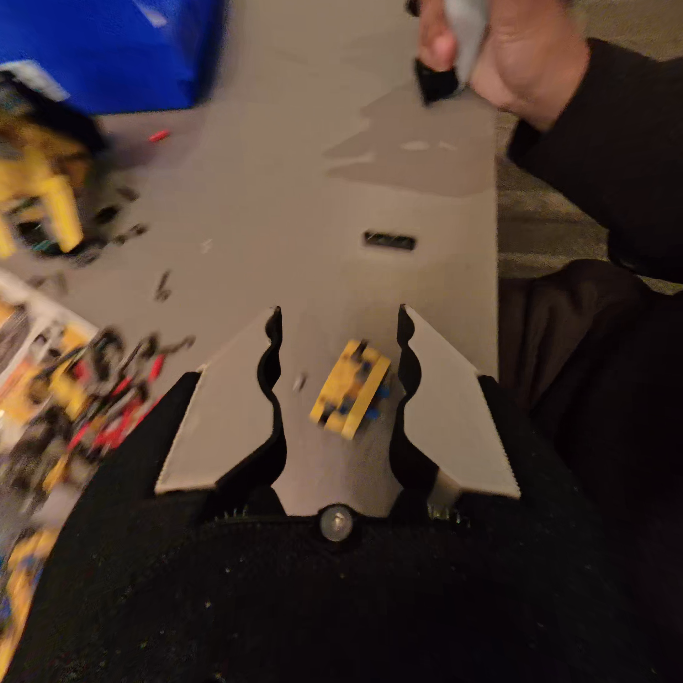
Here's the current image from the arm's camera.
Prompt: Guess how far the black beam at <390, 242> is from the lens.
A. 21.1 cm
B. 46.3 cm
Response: A

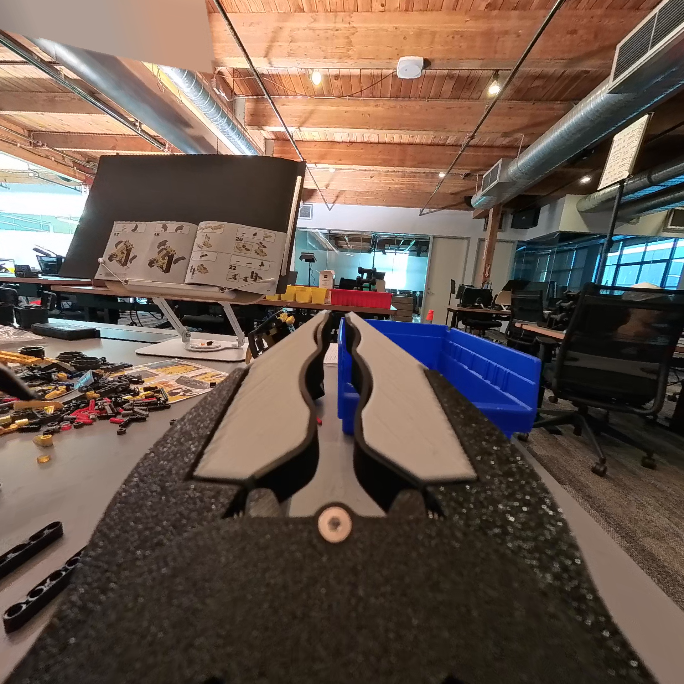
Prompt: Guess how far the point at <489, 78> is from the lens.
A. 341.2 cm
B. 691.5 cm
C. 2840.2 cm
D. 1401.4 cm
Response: A

